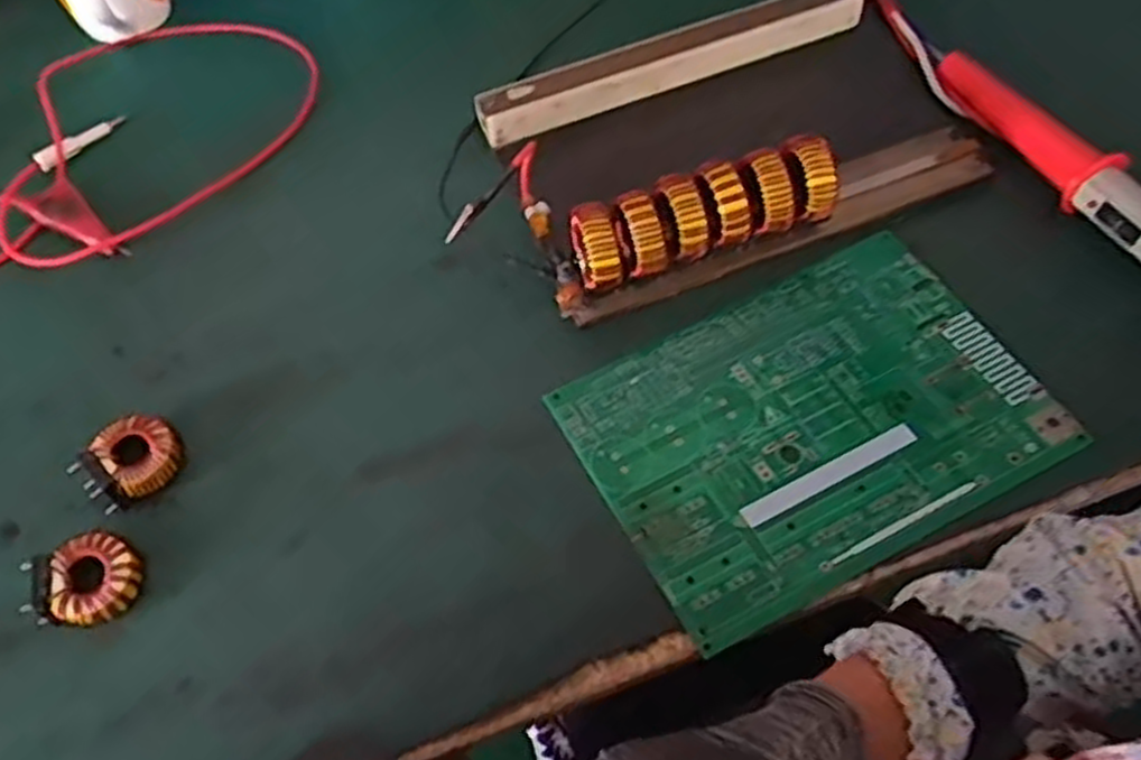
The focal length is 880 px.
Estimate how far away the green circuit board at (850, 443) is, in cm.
51.7
